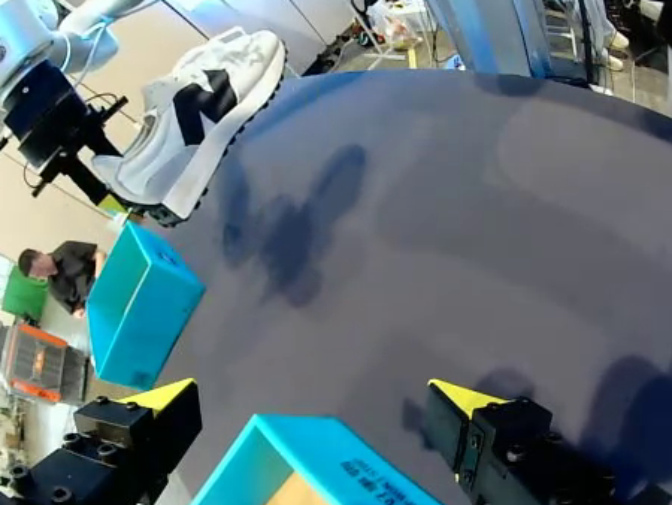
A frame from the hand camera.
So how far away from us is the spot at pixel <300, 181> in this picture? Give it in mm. 619 mm
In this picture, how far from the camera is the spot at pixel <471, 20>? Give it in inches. 24.0 in
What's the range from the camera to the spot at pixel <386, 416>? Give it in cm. 33.6 cm
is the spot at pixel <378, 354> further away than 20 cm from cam yes
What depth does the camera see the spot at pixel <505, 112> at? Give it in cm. 43.1 cm
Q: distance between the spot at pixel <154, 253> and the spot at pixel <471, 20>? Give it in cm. 98.5 cm
